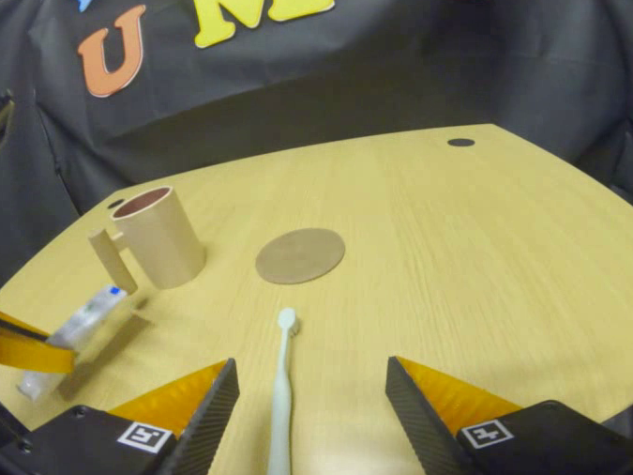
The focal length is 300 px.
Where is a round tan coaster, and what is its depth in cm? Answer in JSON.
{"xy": [299, 256], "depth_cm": 28.9}
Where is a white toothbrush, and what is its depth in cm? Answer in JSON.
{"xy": [278, 444], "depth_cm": 12.4}
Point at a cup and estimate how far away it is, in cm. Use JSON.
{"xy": [149, 219], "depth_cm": 24.9}
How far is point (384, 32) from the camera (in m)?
0.48
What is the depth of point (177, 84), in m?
0.61
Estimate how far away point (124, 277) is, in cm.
23.9
